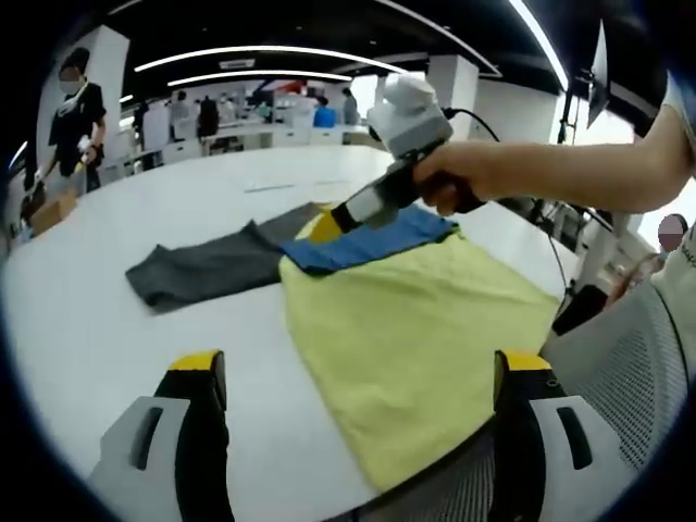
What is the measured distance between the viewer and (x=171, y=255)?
0.823 feet

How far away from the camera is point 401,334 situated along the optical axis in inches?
8.60

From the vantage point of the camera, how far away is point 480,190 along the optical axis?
0.186 meters

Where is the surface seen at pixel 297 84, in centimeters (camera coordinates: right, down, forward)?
(-159.3, -461.8, 470.2)

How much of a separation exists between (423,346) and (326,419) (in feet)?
0.376

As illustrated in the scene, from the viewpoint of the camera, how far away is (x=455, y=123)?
3.403 metres

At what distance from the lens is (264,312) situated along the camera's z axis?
8.70 inches

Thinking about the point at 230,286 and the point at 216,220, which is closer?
the point at 230,286

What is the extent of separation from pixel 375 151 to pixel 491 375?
1116 mm

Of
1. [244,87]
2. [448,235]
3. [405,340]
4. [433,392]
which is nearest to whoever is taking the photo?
[433,392]

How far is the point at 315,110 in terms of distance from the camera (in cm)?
217.1

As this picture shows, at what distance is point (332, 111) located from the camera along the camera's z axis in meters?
2.246

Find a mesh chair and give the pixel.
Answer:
[619,359]

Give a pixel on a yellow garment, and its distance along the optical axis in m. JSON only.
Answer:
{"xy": [413, 326], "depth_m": 0.228}

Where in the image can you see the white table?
(98, 326)

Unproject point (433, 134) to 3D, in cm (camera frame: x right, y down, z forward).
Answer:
(6.7, -11.0, 17.6)

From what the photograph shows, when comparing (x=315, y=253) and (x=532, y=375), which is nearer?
(x=532, y=375)

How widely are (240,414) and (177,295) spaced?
0.508 feet

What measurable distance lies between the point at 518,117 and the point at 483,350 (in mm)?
4778

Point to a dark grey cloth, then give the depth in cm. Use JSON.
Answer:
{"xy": [212, 271], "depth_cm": 24.6}

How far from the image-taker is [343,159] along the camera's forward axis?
84.4 centimetres
